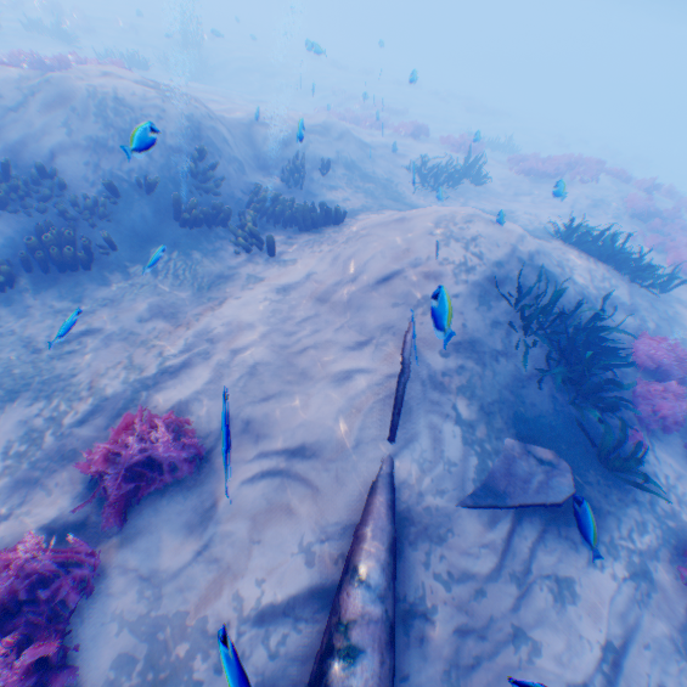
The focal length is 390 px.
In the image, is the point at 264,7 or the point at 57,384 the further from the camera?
the point at 264,7

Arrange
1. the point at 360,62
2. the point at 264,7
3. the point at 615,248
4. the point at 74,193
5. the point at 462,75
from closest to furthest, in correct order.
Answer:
the point at 74,193 → the point at 615,248 → the point at 360,62 → the point at 462,75 → the point at 264,7

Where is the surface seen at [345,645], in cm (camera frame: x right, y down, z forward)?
(3, 321, 404)

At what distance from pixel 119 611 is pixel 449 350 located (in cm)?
571

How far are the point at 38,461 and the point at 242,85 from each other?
3542 cm

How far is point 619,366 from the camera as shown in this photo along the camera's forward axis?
7497mm

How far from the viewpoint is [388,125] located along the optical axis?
950 inches

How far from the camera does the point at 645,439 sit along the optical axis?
23.2 ft

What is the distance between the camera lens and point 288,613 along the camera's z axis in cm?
456

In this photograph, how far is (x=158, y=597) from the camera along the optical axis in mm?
4483

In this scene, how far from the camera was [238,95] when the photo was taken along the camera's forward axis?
79.3 feet

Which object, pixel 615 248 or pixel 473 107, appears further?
pixel 473 107

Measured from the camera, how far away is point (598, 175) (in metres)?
18.7

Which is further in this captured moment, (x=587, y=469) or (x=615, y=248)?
(x=615, y=248)

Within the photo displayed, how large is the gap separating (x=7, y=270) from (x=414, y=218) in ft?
26.3

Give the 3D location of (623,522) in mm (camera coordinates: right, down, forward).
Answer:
(4225, 2707, 5845)

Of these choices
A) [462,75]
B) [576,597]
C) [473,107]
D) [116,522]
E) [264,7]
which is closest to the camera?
[116,522]

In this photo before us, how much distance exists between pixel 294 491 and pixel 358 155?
13.3m

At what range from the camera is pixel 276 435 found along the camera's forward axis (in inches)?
222

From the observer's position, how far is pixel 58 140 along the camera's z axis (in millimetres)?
8684

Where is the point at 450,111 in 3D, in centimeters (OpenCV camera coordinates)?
(1027, -2225, 3820)

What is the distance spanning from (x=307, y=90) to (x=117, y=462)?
36926 millimetres

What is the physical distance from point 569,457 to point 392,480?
3116mm
